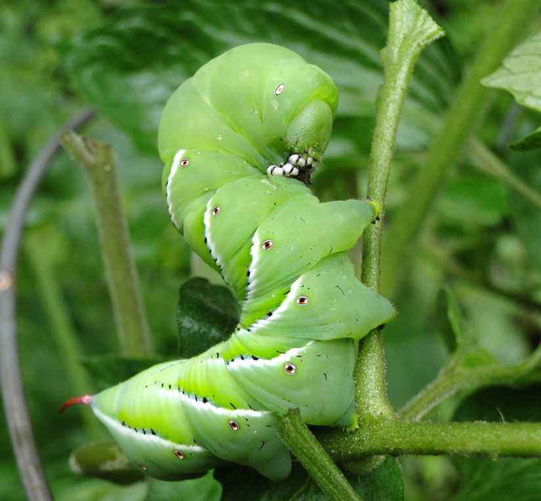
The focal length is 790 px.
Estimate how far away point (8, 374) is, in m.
0.122
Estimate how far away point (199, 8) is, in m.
0.156
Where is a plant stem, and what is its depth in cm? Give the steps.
Pixel: (113, 242)
Edges: (86, 138), (141, 355)
Size in pixels = √((141 - 86)² + (355 - 138)²) = 224 px
Physical size ≈ 3.6 cm
Depth = focal length × physical size / size in pixels = 790 × 3.6 / 224 = 12.7 cm
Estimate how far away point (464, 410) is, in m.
0.121
